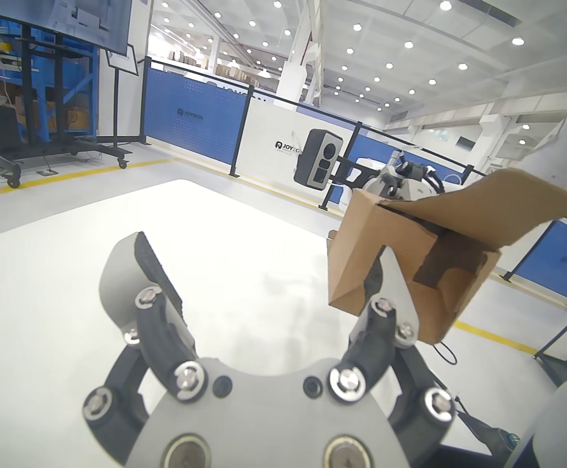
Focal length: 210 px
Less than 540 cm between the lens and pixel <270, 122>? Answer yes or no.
yes
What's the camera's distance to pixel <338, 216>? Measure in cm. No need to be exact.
305 cm
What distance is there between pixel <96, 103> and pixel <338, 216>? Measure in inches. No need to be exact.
129 in
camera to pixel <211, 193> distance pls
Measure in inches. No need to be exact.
26 in
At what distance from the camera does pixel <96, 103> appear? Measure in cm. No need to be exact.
223 cm
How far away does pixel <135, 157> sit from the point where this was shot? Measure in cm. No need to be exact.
257 cm
